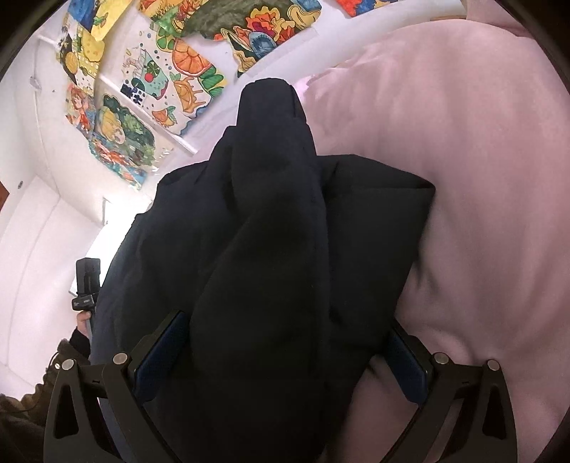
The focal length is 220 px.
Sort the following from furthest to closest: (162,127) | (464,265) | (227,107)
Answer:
(162,127), (227,107), (464,265)

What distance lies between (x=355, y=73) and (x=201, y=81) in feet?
1.274

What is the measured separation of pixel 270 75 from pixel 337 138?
1.085ft

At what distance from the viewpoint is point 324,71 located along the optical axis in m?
0.246

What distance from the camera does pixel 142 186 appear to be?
2.800 feet

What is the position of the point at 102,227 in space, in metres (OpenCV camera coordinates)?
(-1.817, -0.209, 1.658)

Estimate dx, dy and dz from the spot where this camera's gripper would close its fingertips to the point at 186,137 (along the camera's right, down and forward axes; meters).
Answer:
(-0.281, -0.361, 0.410)

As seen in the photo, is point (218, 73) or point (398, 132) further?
point (218, 73)

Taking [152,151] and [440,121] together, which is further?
[152,151]

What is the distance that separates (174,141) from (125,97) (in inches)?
9.40

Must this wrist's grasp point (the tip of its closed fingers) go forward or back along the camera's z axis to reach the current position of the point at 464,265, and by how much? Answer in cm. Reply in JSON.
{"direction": "back", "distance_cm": 8.1}

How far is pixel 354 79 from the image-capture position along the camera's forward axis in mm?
159

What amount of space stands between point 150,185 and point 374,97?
38.49 inches

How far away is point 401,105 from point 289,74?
1.200 feet

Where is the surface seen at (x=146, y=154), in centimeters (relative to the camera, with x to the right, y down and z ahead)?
(-49.8, -34.4, 64.2)

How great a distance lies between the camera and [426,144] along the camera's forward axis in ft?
0.222

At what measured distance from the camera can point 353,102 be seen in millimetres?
148

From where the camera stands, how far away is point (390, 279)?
0.077m

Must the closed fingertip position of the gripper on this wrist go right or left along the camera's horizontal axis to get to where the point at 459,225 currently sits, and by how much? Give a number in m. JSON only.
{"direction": "right", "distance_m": 0.055}

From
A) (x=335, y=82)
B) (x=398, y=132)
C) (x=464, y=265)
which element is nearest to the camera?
(x=464, y=265)

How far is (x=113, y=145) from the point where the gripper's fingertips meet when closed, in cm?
95.8

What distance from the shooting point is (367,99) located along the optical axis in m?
0.126

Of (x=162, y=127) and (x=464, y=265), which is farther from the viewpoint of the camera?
(x=162, y=127)

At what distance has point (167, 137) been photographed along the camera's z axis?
55.0 cm

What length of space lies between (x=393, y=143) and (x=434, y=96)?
3.5cm

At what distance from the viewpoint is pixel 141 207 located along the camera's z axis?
1073mm

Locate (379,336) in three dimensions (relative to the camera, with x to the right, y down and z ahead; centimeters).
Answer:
(4.0, 3.6, 7.7)
